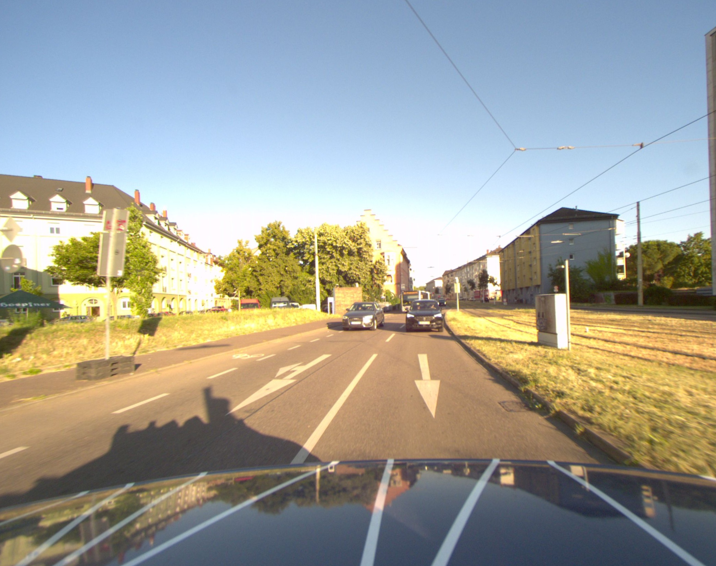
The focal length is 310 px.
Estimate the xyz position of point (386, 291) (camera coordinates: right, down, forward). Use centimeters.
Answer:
(546, 163, 5511)

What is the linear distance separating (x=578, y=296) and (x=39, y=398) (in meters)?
58.1

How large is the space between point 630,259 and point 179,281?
80.9 m

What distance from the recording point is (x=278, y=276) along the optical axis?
5160 cm

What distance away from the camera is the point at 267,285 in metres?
50.3

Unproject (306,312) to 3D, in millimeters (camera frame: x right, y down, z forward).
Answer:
(-4239, 2626, 27571)

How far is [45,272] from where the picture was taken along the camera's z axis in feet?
147

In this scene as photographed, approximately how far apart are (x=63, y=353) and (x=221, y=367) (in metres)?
4.00

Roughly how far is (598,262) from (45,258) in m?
82.9

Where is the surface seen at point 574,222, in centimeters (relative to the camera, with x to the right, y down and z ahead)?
(3932, -1099, 5312)

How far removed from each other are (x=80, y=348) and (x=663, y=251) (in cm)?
7176

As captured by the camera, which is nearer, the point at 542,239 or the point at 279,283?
the point at 279,283

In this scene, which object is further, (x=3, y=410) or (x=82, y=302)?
(x=82, y=302)

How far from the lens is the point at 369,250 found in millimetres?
52073

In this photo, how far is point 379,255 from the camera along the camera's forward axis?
63.9 m

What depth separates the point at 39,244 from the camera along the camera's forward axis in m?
44.7

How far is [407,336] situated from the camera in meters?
15.0

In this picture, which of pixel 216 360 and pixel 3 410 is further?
pixel 216 360

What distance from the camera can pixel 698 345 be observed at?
30.2ft

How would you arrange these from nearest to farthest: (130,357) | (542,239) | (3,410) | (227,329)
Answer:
1. (3,410)
2. (130,357)
3. (227,329)
4. (542,239)

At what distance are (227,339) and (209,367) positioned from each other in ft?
17.8

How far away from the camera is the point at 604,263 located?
51370 millimetres

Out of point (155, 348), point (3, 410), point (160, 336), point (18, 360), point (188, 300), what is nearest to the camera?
point (3, 410)
